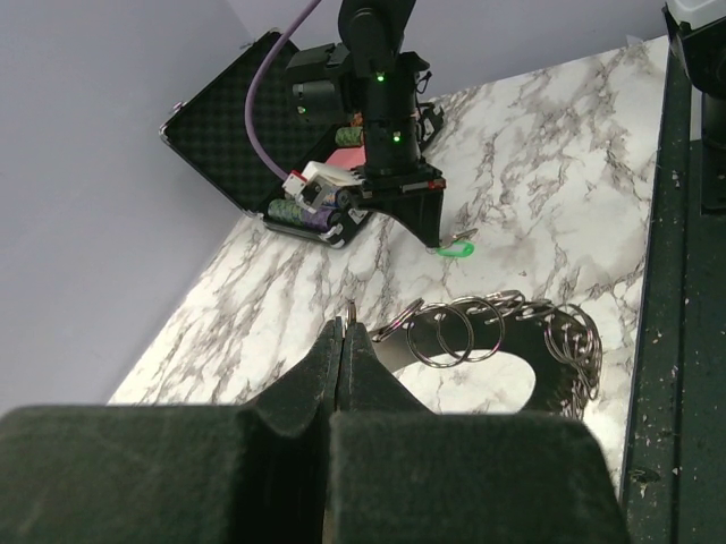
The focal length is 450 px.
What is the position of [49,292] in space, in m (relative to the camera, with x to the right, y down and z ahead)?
(-0.469, 0.023, 0.651)

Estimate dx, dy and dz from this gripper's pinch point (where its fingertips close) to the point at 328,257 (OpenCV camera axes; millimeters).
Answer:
(-49, -47, 502)

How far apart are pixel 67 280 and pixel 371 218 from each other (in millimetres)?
472

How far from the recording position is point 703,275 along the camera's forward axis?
367 millimetres

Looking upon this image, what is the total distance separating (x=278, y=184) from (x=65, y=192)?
1.080 feet

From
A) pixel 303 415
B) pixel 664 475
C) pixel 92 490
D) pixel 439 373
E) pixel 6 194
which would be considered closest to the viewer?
pixel 92 490

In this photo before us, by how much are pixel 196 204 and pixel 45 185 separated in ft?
0.800

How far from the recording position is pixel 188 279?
32.49 inches

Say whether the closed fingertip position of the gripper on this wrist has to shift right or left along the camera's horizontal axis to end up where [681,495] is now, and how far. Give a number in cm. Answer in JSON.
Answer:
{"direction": "right", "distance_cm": 21.1}

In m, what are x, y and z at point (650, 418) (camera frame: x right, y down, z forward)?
(0.208, 0.104, 0.322)

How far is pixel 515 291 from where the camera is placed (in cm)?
44.9

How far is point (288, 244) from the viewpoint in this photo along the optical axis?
735mm

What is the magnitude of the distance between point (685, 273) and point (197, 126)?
709mm

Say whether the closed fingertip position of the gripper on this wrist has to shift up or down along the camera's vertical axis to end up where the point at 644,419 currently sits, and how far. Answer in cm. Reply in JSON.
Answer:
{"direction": "down", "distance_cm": 8.6}

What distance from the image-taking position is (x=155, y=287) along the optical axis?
2.553 feet

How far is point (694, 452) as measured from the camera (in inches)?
11.64

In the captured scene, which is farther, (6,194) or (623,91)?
(6,194)

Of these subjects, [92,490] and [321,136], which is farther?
[321,136]

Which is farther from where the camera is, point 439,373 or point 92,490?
point 439,373

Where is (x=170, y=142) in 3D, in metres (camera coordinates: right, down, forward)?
(-0.319, -0.221, 0.722)

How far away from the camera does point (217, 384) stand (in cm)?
59.2

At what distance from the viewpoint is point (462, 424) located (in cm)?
3.3

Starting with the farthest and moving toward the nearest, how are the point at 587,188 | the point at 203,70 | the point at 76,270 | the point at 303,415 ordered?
the point at 203,70 > the point at 76,270 > the point at 587,188 > the point at 303,415

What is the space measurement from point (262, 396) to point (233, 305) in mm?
640

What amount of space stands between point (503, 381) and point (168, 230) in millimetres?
647

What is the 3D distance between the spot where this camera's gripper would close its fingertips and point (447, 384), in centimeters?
29.5

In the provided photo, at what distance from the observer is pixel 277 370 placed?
1.808ft
